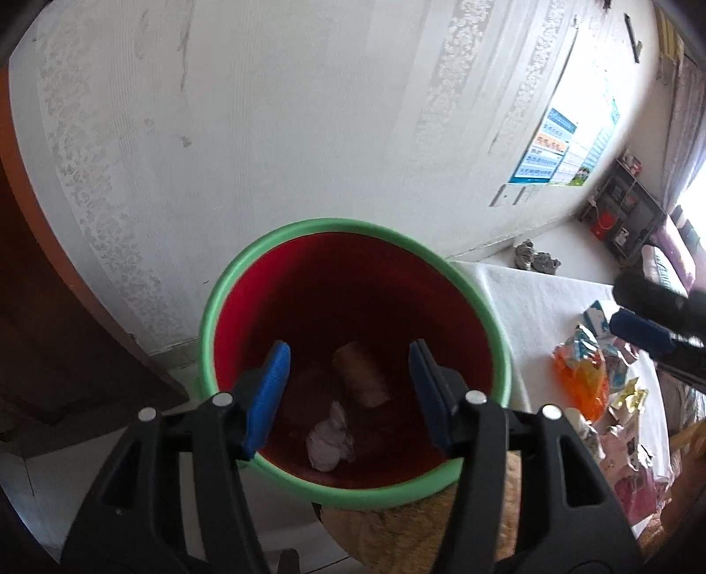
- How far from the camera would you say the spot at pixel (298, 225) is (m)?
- 0.246 metres
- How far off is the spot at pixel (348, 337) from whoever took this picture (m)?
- 0.369 metres
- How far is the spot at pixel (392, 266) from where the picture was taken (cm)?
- 28.9 centimetres
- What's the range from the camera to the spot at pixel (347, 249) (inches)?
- 11.1 inches
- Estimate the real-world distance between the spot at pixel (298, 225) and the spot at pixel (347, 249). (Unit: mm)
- 61 millimetres
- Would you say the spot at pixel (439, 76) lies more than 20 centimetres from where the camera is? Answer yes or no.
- Yes
